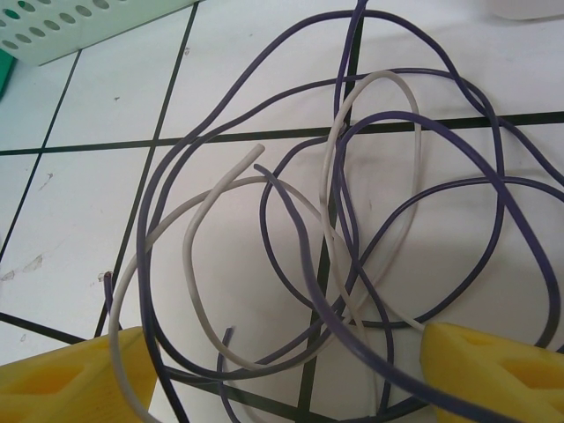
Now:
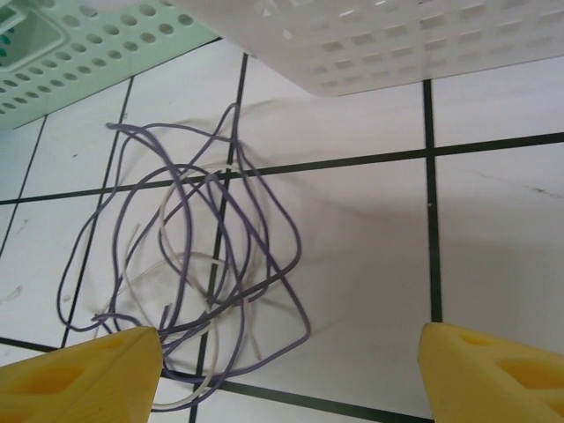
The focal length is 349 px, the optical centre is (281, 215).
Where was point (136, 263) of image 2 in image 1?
[202, 238]
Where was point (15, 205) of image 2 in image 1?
[37, 156]
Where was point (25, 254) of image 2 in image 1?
[49, 216]
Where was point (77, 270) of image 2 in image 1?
[118, 240]
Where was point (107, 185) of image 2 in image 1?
[161, 136]
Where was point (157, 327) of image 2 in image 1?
[235, 329]
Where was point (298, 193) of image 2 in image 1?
[463, 157]
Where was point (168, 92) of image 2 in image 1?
[248, 22]
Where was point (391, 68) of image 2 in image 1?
out of view
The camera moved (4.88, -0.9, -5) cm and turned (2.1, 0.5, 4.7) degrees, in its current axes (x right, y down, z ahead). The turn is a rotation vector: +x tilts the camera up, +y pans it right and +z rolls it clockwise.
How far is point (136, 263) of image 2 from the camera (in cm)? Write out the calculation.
Match in image 1: (202, 238)
Lens distortion: small
Without the rotation = (202, 238) rotated by (-2.1, -0.5, -4.7) degrees = (201, 257)
Parallax in x = 201 - 136 = 65 px
Pixels from centre = 201 - 281 = -80 px
Depth = (focal length × move right - pixels from centre × move ahead) / parallax = (349 × 4.88 - (-80) × (-5)) / 65 = (1703.12 - 400) / 65 = 1303.12 / 65 = 20.0 cm
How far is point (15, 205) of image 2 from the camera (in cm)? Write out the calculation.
Match in image 1: (37, 156)
Lens distortion: small
Without the rotation = (37, 156) rotated by (-2.1, -0.5, -4.7) degrees = (30, 189)
Parallax in y = 189 - 205 = -16 px
Pixels from centre = 189 - 215 = -26 px
Depth = (focal length × move down - pixels from centre × move ahead) / parallax = (349 × (-0.9) - (-26) × (-5)) / (-16) = (-314.1 - 130) / (-16) = -444.1 / (-16) = 27.8 cm
